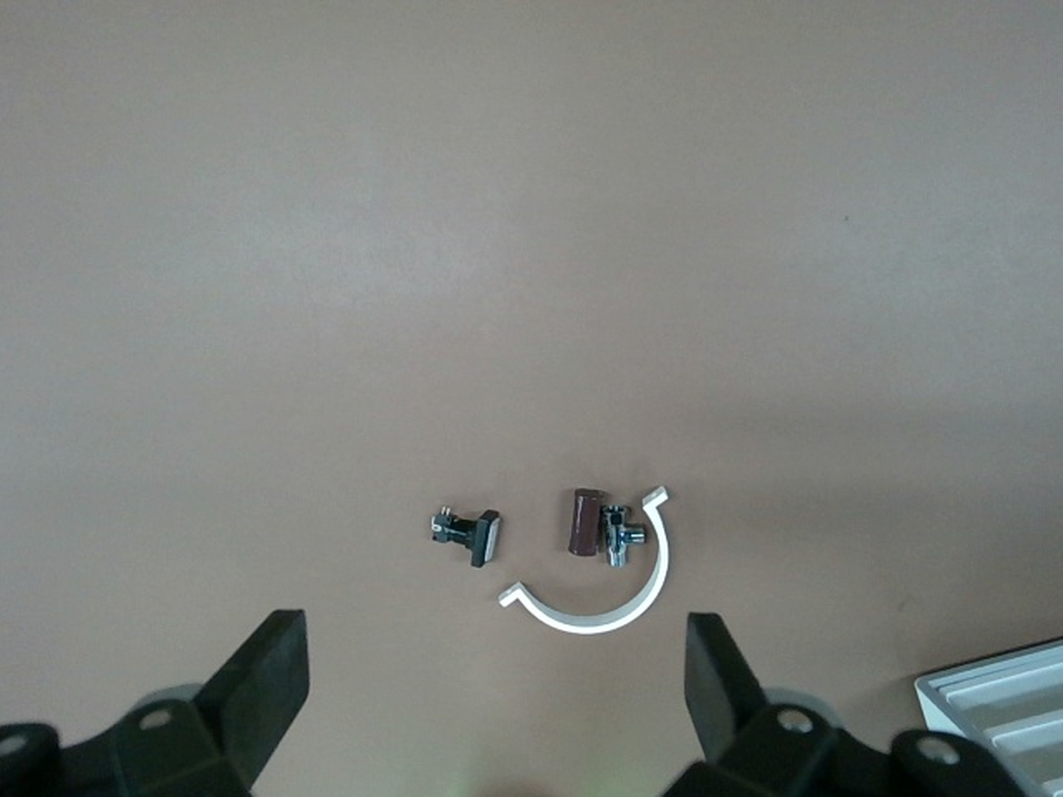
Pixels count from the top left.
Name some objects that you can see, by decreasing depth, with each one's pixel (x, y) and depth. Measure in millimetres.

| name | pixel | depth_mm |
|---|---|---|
| white curved plastic handle | [641, 601] | 639 |
| black metal connector | [479, 537] | 634 |
| dark brown cylinder | [587, 502] | 628 |
| gray plastic tray | [1010, 703] | 625 |

